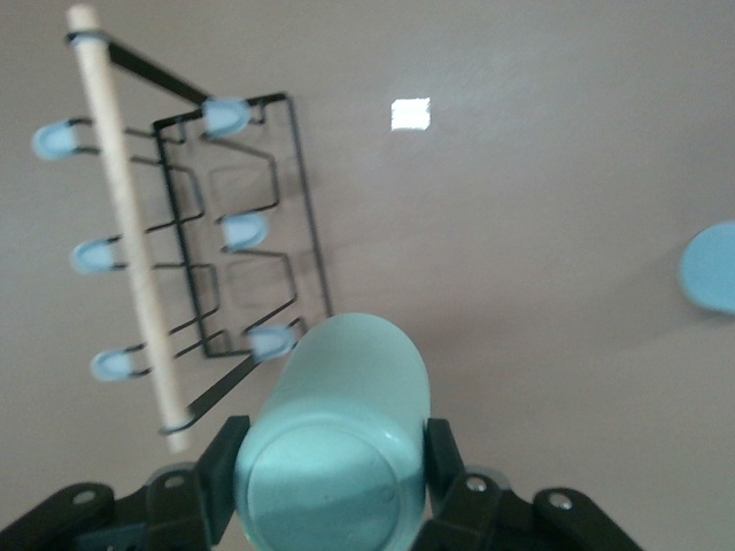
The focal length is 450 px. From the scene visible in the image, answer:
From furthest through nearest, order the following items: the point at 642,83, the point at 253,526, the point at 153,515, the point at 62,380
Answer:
the point at 62,380
the point at 642,83
the point at 253,526
the point at 153,515

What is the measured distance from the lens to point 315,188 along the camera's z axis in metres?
0.41

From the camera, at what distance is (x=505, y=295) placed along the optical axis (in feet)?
1.31

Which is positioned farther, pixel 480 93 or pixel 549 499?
pixel 480 93

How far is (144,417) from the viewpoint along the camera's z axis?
0.46m

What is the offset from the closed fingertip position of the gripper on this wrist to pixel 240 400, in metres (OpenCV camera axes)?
(-0.120, 0.064, 0.281)

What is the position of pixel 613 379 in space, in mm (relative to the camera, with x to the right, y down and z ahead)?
(221, 93, 401)

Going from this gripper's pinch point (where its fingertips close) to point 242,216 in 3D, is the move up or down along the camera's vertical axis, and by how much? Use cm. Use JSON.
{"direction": "up", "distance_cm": 9.7}

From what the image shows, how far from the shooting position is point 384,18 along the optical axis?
0.38 meters

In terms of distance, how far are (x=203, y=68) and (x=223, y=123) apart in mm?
178

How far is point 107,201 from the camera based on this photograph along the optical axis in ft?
1.41

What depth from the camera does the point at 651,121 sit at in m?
0.36

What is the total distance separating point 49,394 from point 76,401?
31 millimetres

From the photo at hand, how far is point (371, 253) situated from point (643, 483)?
1.097 ft

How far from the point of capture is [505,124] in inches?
14.90

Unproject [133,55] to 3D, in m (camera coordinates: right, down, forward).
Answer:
(-0.143, -0.134, 0.266)

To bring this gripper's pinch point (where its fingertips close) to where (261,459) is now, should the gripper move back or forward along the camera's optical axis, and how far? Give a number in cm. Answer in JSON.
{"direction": "back", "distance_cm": 4.1}

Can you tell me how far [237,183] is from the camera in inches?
16.23

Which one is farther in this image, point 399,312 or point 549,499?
point 399,312

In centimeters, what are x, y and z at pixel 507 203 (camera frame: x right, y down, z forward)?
(11.9, -6.4, 38.8)

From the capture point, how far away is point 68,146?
0.26 metres

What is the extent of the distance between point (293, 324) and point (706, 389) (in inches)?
14.90

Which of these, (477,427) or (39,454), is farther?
(39,454)

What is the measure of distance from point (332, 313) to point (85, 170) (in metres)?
0.28

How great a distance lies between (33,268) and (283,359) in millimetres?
273

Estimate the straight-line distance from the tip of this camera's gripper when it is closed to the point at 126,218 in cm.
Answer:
17.7

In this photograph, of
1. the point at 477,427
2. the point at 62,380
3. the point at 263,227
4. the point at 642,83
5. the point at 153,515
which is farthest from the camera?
the point at 62,380
